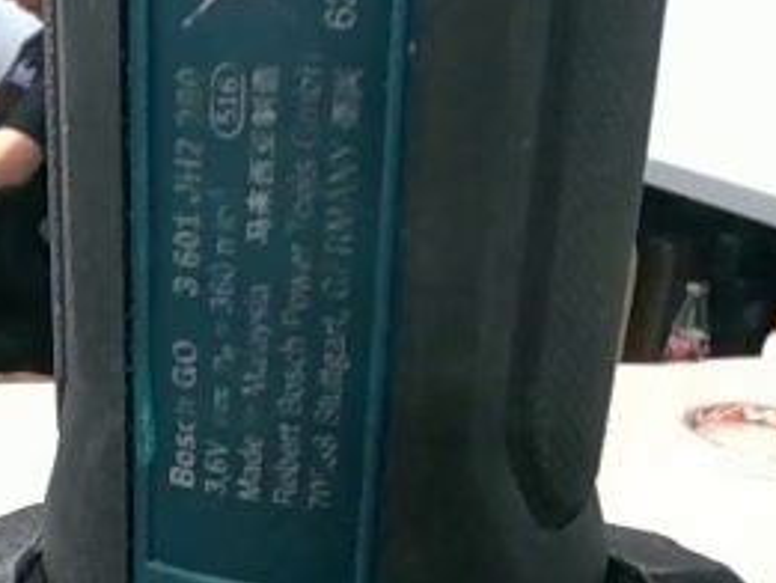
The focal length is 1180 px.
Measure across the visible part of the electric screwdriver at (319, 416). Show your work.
Physical size ≈ 3.2 cm
Endpoints: (60, 416), (605, 416)
Size in pixels = 605 − 60 = 545 px
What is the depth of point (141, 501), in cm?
6.7
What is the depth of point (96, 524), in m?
0.07
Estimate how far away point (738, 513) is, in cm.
56.0
